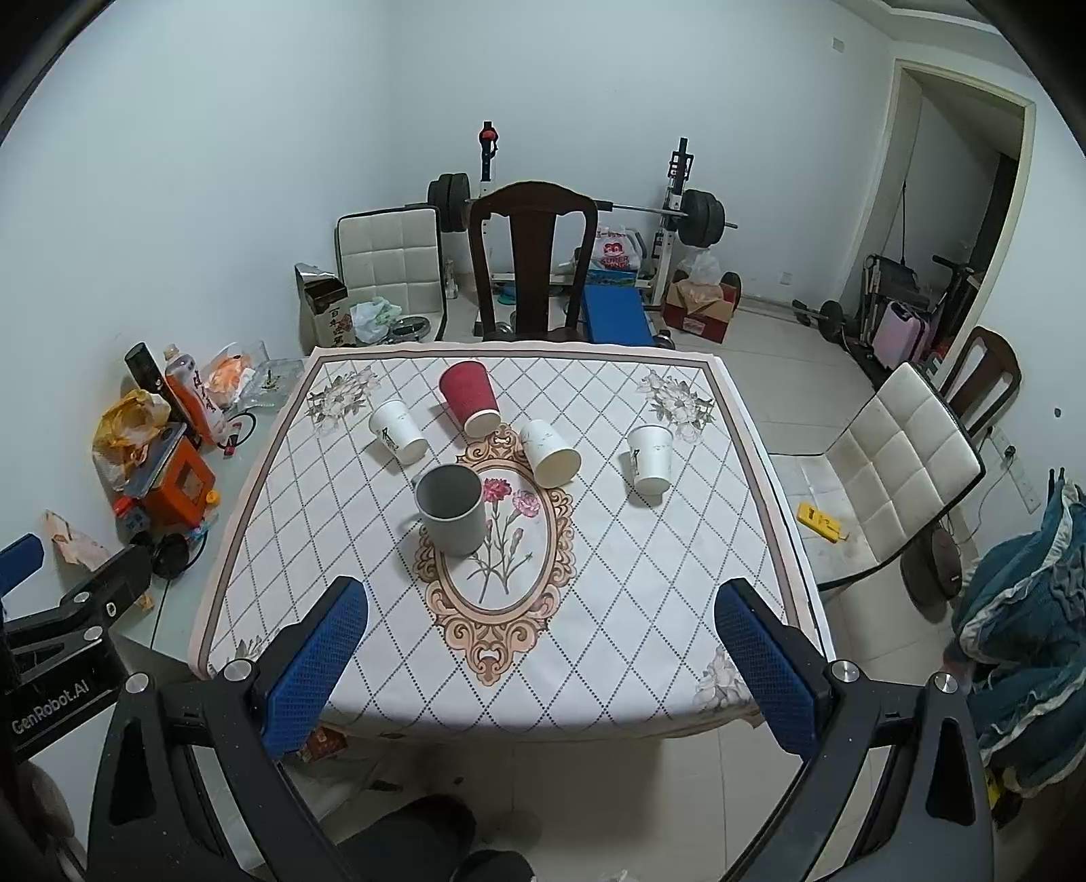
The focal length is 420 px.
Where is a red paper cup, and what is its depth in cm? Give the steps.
Pixel: (465, 384)
Endpoints: (451, 409), (491, 389)
Apparent size = √((491 − 451)² + (409 − 389)²) = 45 px
Real size ≈ 7.2 cm
Distance = focal length × real size ÷ apparent size = 420 × 7.2 ÷ 45 = 67.2 cm
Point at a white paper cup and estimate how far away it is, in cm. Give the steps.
Pixel: (552, 461)
Endpoints: (521, 431), (569, 480)
Apparent size = √((569 − 521)² + (480 − 431)²) = 69 px
Real size ≈ 10.4 cm
Distance = focal length × real size ÷ apparent size = 420 × 10.4 ÷ 69 = 63.3 cm
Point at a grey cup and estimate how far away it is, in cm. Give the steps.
Pixel: (450, 491)
Endpoints: (446, 464), (454, 556)
Apparent size = √((454 − 446)² + (556 − 464)²) = 92 px
Real size ≈ 12.2 cm
Distance = focal length × real size ÷ apparent size = 420 × 12.2 ÷ 92 = 55.7 cm
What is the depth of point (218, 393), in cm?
69.5
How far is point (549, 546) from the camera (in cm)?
56.5
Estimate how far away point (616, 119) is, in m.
1.685
